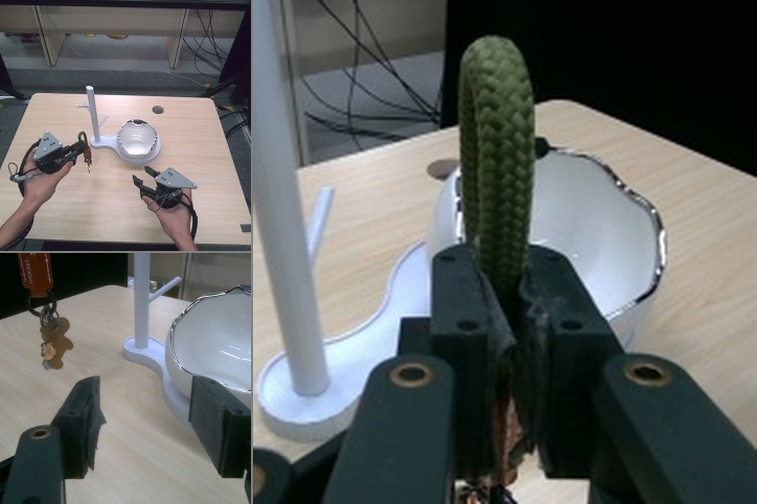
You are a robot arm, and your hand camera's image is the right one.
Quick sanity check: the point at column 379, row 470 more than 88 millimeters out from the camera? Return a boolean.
false
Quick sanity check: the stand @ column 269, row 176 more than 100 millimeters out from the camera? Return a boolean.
true
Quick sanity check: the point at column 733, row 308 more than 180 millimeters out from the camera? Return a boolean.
true
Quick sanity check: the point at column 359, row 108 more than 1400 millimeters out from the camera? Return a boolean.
true
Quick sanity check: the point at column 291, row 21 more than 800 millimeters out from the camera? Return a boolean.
true
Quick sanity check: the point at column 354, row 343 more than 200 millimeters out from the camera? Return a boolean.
true
